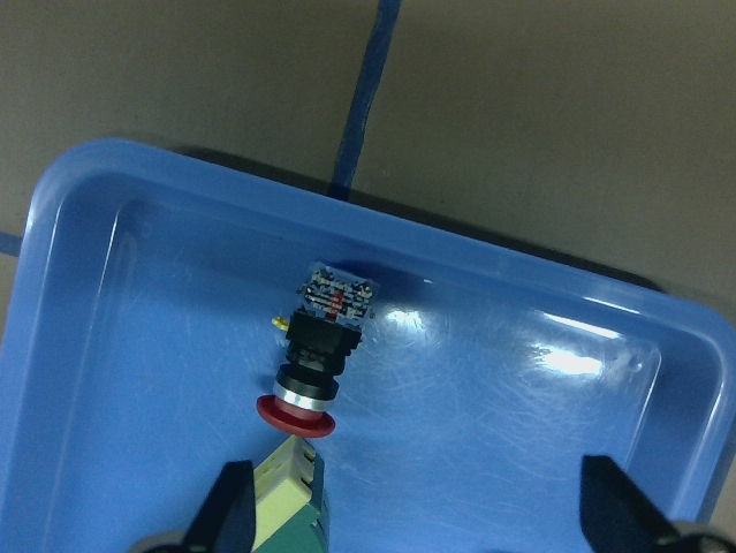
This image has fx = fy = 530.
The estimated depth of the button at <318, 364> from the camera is 238 mm.
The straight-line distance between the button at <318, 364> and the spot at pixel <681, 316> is 165 mm.
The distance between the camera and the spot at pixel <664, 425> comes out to 268 mm.
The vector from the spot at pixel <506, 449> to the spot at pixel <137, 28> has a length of 272 mm.
